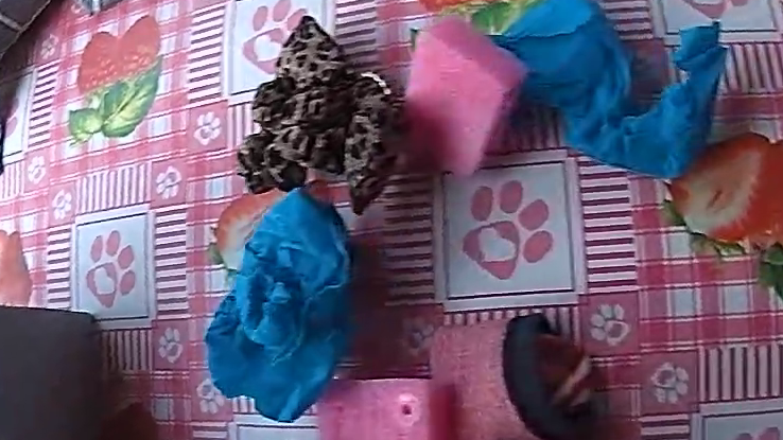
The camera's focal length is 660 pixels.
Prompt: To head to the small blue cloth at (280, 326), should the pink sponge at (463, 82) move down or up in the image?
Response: down

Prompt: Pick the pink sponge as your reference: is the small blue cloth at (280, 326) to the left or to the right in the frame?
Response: left

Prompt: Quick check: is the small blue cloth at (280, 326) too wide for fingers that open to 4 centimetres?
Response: yes

